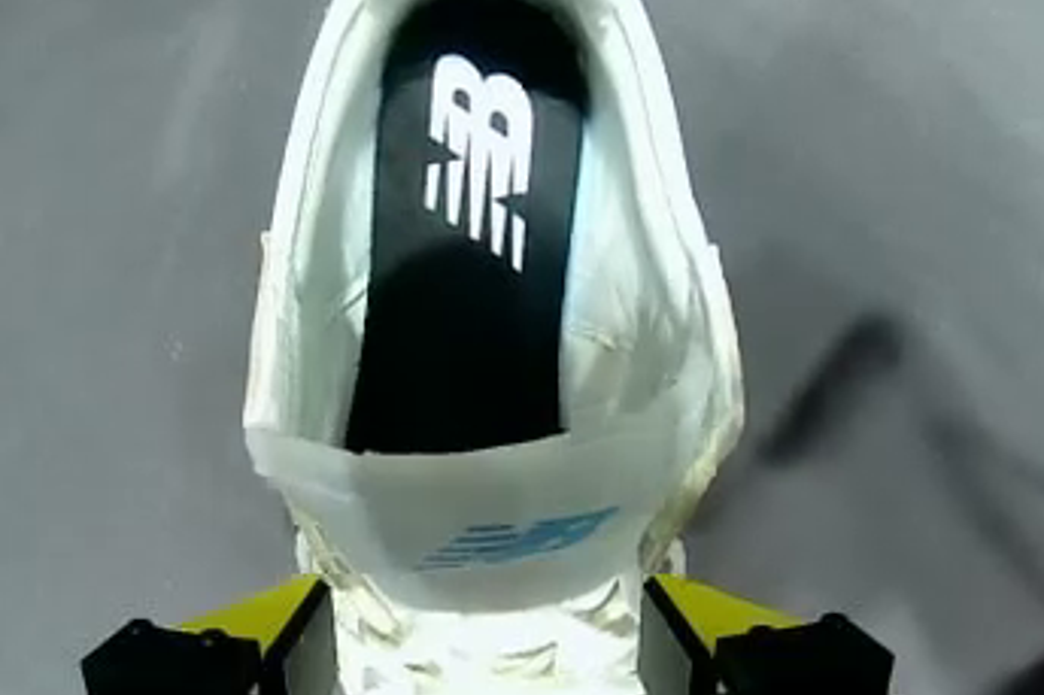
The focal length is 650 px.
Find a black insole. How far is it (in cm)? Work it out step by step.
Pixel: (484, 89)
Endpoints: (374, 217), (567, 233)
Size in pixels = √((567 − 374)² + (233 − 217)²) = 194 px
Physical size ≈ 5.3 cm
Distance from the camera = focal length × physical size / size in pixels = 650 × 5.3 / 194 = 17.8 cm
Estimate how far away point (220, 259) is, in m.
0.22
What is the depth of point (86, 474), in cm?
22.5
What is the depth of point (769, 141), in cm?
21.1
